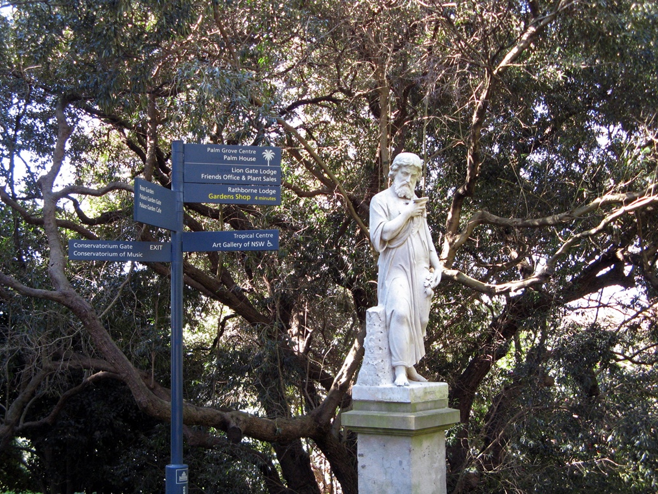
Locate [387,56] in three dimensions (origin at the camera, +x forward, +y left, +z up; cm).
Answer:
(943, -75, 242)

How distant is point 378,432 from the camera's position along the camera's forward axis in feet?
17.2

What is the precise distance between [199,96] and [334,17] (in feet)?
7.33

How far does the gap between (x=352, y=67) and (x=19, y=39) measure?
4.30 meters

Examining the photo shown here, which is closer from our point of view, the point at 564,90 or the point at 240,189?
the point at 240,189

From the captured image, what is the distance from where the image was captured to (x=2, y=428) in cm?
993

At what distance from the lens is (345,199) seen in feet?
29.7

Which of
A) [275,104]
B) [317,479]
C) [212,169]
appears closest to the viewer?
[212,169]

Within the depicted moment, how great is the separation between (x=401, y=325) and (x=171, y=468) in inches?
77.0

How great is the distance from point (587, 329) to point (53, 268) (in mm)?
6497

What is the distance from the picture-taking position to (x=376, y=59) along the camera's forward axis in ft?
30.9

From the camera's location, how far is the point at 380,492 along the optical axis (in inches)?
206

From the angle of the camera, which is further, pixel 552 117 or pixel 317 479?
pixel 317 479

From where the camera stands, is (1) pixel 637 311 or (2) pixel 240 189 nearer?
(2) pixel 240 189

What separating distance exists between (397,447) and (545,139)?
5.92 m

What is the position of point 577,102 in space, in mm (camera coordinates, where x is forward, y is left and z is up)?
(9559, -3205, 1866)

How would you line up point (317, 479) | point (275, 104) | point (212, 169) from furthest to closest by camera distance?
point (317, 479)
point (275, 104)
point (212, 169)

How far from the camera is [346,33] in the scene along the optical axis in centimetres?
936

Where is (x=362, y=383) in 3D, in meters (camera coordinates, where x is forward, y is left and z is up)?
(5.41, -0.24, -1.00)

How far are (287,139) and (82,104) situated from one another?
113 inches

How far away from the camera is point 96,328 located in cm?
794

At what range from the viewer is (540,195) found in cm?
961

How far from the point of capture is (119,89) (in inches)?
352
